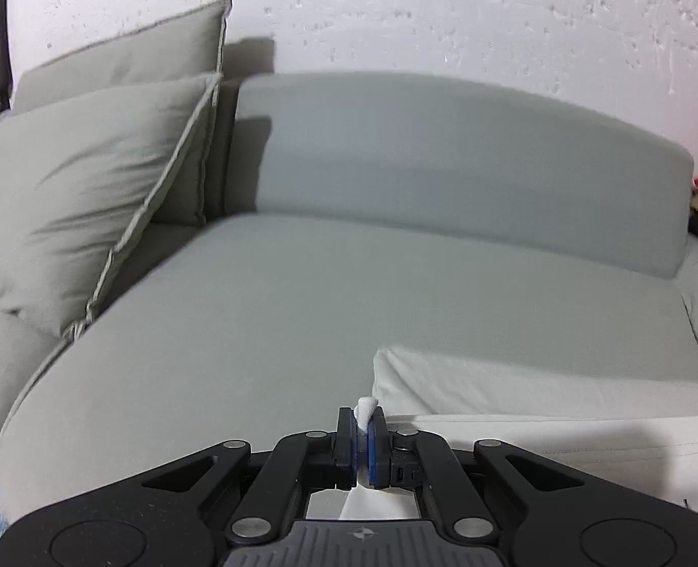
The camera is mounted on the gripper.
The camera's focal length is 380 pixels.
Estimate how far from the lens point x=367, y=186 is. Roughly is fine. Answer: 26 inches.
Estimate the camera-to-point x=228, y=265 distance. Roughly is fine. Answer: 20 inches.
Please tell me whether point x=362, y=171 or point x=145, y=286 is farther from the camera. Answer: Point x=362, y=171.
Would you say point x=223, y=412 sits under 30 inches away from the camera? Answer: Yes.
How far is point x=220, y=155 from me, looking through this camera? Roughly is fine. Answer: 27 inches.
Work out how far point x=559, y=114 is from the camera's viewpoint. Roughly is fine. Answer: 21 inches.
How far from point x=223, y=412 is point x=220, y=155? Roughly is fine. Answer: 22 inches.
